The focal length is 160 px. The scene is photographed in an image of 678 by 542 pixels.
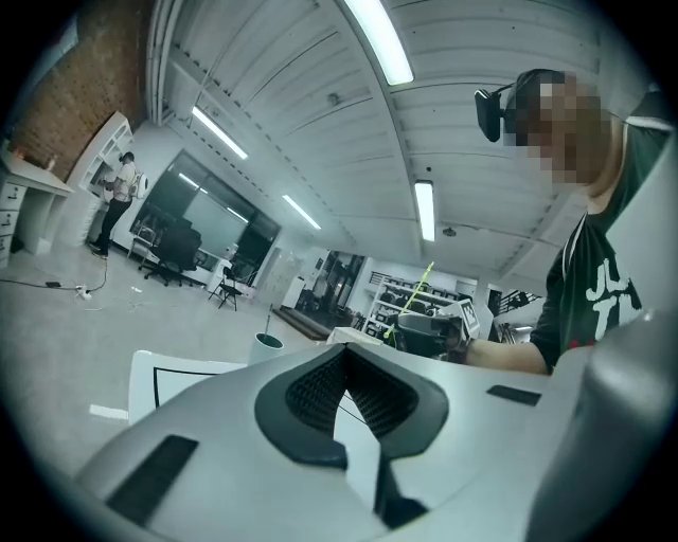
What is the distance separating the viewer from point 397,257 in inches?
173.19

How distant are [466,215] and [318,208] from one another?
9.868 ft

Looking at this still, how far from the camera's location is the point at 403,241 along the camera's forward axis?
3.503 metres

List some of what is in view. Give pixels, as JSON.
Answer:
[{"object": "star stick", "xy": [418, 285]}]

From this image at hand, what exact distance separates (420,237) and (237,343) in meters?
3.590

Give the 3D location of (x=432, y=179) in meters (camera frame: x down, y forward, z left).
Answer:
(-1.167, 1.747, -1.190)

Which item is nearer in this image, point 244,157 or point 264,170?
point 244,157

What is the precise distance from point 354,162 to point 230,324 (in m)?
3.216

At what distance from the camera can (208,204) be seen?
3247mm

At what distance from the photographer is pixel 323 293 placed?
5.330 meters

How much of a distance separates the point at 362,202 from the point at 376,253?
7.015ft

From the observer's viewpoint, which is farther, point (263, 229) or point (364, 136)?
point (263, 229)

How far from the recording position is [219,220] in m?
3.597

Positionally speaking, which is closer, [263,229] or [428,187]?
[428,187]

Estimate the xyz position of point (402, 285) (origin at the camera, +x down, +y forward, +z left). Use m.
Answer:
(0.374, 3.572, -1.423)

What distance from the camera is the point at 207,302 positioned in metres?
2.560

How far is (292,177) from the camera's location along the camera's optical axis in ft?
8.636

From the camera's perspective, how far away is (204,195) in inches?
122.30
